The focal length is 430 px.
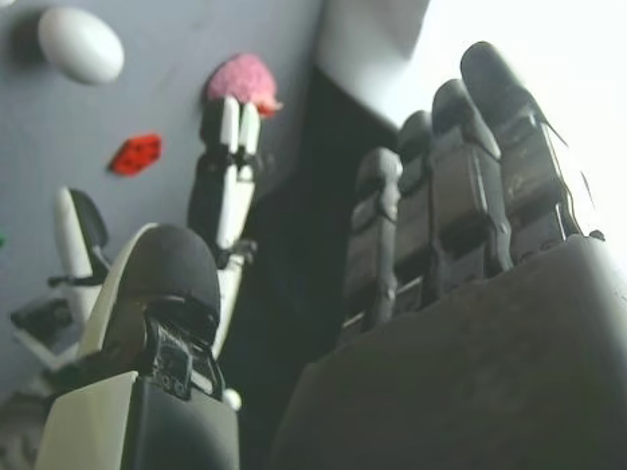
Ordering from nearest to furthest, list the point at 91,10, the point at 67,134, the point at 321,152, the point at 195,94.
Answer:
the point at 91,10, the point at 67,134, the point at 195,94, the point at 321,152

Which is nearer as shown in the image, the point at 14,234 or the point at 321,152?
the point at 14,234

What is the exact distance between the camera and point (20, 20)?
272 mm

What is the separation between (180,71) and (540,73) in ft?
1.081

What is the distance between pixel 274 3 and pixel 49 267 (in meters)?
0.352

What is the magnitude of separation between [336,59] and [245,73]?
0.498ft

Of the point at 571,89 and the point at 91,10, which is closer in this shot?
the point at 91,10

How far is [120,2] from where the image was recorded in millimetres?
307

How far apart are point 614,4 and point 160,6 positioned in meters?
0.344

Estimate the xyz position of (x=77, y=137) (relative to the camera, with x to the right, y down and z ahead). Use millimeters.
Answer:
(-186, -78, 377)

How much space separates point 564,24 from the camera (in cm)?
33.6

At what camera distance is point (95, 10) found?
0.299m

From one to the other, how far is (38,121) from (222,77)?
16.2cm

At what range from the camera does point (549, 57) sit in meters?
0.364

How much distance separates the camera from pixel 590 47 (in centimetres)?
33.5

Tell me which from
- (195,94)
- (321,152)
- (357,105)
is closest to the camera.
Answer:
(195,94)

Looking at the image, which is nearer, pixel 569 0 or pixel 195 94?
pixel 569 0

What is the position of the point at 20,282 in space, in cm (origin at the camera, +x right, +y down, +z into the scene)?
(-28.6, 4.7, 47.7)

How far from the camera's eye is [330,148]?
0.702 metres

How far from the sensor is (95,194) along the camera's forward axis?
0.452m

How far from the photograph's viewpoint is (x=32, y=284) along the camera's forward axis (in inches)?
19.32

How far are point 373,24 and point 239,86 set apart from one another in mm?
161

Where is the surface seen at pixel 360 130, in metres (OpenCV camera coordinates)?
(0.067, -0.148, 0.612)
